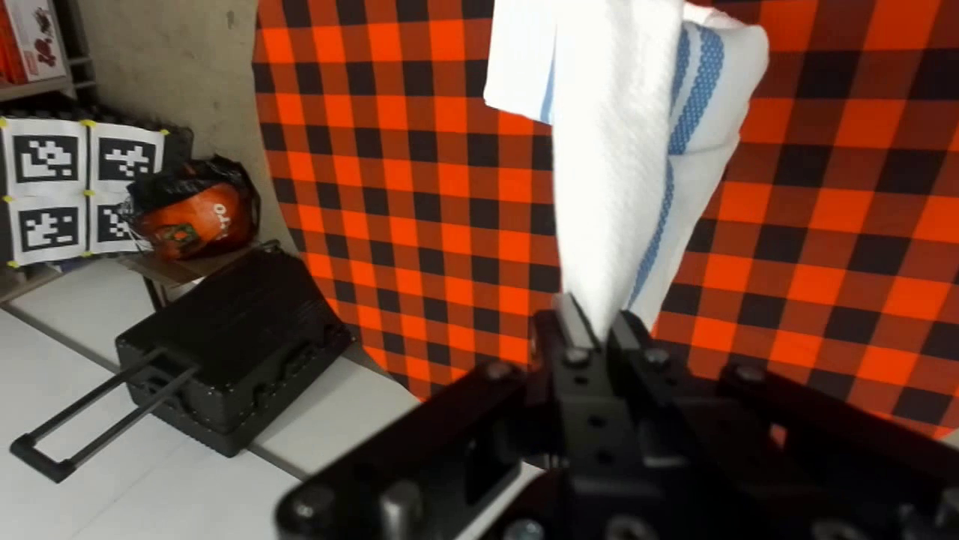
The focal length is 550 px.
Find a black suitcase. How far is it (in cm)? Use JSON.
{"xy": [228, 353], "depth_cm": 144.2}
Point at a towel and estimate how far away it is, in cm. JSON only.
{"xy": [634, 72], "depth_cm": 15.8}
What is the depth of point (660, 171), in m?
0.165
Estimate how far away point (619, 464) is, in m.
0.088
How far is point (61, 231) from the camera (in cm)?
178.6
